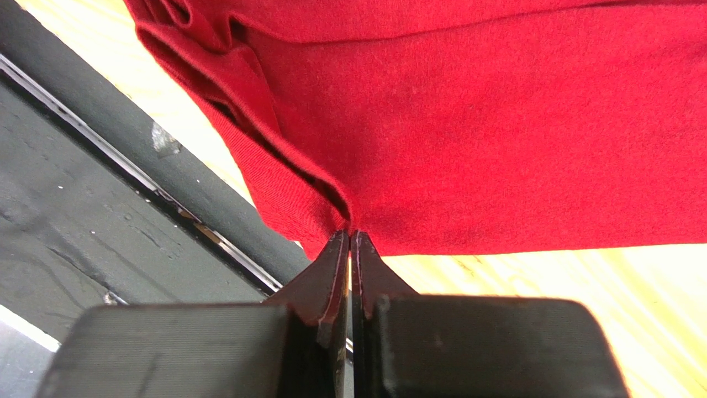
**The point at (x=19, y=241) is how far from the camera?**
Around 7.9 inches.

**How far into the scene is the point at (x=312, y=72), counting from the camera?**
Around 6.7 inches.

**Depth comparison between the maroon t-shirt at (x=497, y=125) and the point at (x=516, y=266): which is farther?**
The point at (x=516, y=266).

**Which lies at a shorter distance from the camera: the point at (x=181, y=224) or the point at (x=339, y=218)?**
The point at (x=339, y=218).

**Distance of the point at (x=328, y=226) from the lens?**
Around 6.7 inches.

